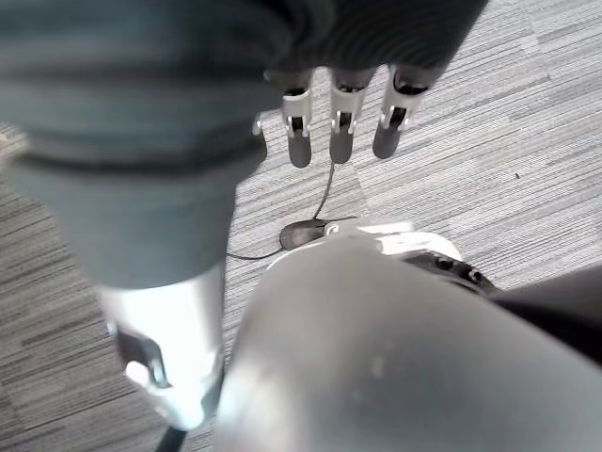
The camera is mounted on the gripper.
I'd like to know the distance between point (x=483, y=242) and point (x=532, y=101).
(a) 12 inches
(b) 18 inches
a

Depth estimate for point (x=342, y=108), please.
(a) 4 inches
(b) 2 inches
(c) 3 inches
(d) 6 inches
d

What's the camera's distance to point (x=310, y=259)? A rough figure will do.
4 inches

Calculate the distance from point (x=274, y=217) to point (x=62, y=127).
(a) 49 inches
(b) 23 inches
b

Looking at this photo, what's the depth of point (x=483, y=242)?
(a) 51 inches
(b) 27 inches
b

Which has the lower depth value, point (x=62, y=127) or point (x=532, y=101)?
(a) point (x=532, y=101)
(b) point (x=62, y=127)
b

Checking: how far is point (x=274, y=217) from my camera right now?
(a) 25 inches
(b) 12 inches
a

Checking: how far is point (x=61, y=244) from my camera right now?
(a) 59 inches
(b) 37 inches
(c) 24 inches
c

